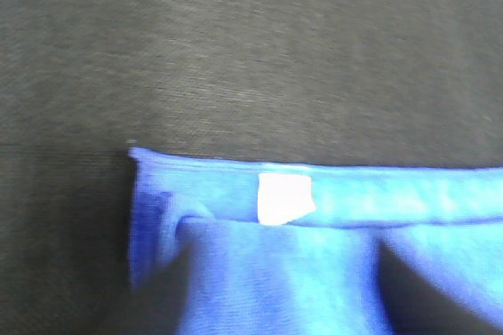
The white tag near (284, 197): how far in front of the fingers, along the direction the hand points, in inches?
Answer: 3.1
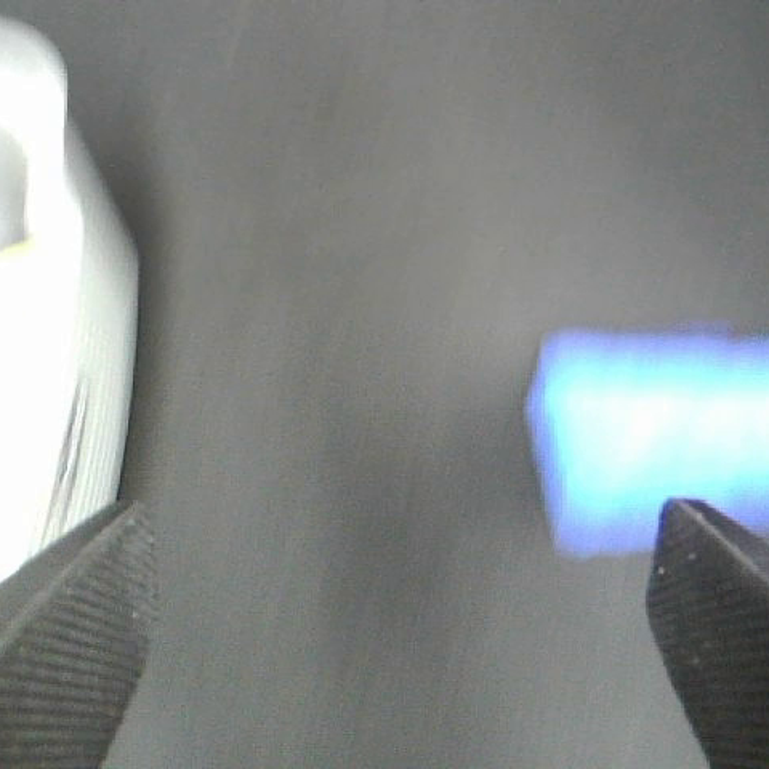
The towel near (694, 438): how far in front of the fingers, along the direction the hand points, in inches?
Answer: 13.9
